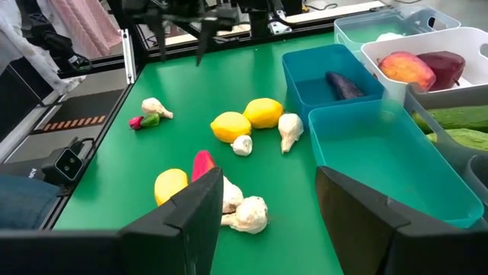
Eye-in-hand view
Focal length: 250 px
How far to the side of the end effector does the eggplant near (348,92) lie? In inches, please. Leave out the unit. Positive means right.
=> 6.8
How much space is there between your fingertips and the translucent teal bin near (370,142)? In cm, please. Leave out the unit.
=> 32.7
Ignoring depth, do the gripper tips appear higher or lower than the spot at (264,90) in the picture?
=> lower
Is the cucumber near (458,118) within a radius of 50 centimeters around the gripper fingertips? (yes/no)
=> yes
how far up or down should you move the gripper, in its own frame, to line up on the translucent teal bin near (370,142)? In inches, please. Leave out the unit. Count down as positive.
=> 3.3
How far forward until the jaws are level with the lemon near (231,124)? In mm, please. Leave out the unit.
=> 293
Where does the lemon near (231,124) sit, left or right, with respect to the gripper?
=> left
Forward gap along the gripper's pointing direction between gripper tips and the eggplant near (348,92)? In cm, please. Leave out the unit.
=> 33.9
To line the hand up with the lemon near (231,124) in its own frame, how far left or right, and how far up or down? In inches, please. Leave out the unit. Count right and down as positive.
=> (-1.2, 2.6)
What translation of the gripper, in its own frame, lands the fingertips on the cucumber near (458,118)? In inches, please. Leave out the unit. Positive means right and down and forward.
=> (11.2, 1.5, 9.1)
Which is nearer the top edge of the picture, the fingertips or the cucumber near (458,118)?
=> the cucumber near (458,118)
